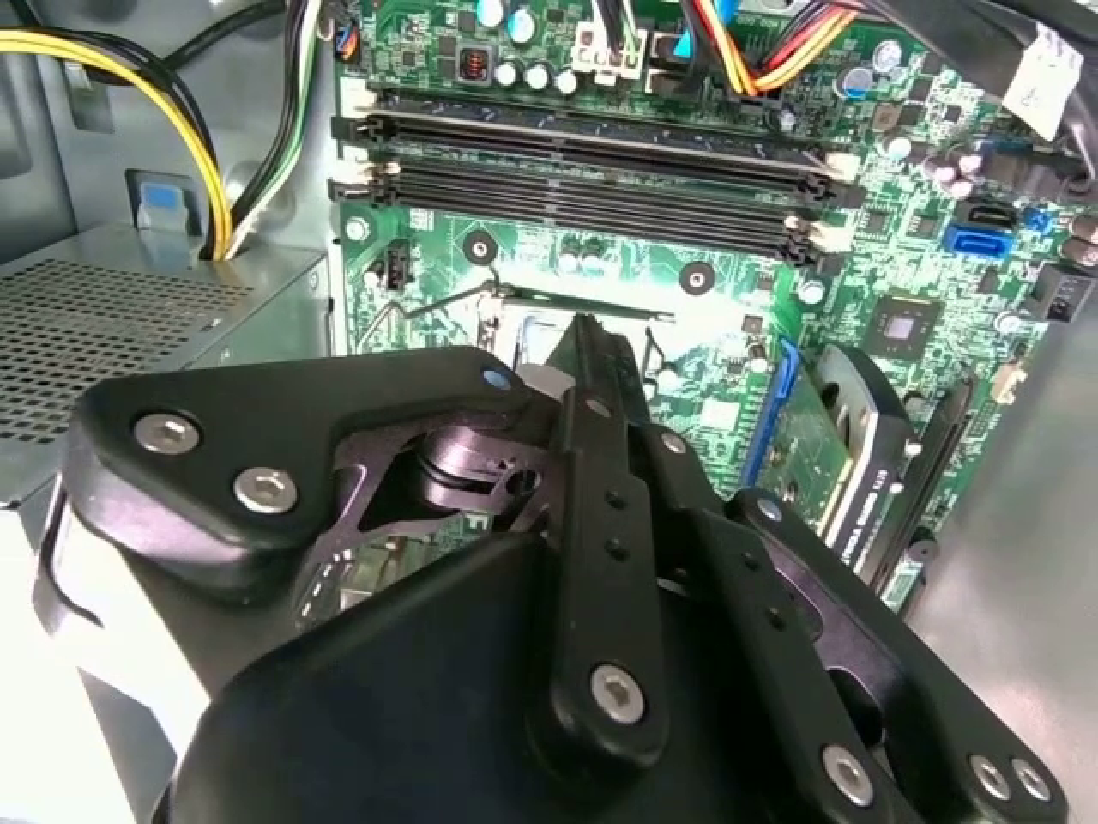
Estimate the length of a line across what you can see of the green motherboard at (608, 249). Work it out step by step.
Physical size ≈ 23.5 cm
Edge pixels: (340, 224), (1038, 291)
Size in pixels = √((1038 - 340)² + (291 - 224)²) = 701 px
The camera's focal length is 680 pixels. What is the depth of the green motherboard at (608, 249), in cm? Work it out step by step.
Depth = focal length · physical size / size in pixels = 680 · 23.5 / 701 = 22.8 cm
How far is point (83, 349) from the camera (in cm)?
17.4
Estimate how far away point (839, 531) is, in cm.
19.1
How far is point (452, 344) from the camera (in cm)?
25.5
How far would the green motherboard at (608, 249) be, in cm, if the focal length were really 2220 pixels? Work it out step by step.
Depth = focal length · physical size / size in pixels = 2220 · 23.5 / 701 = 74.4 cm
